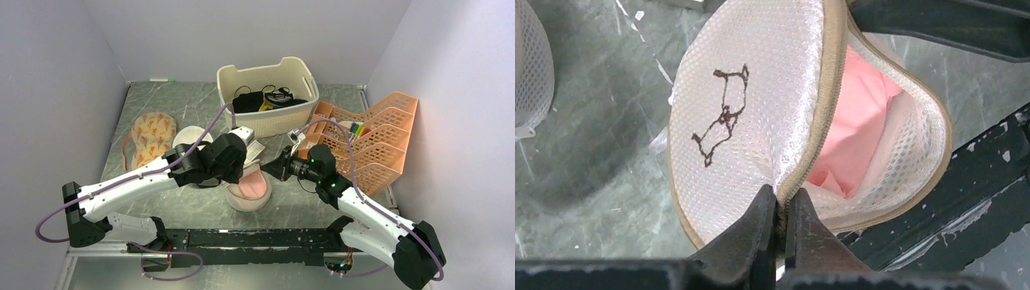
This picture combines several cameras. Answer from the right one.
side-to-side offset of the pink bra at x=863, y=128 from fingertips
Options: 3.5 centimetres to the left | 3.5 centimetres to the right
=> 3.5 centimetres to the right
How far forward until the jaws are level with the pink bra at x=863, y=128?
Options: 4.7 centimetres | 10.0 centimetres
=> 4.7 centimetres
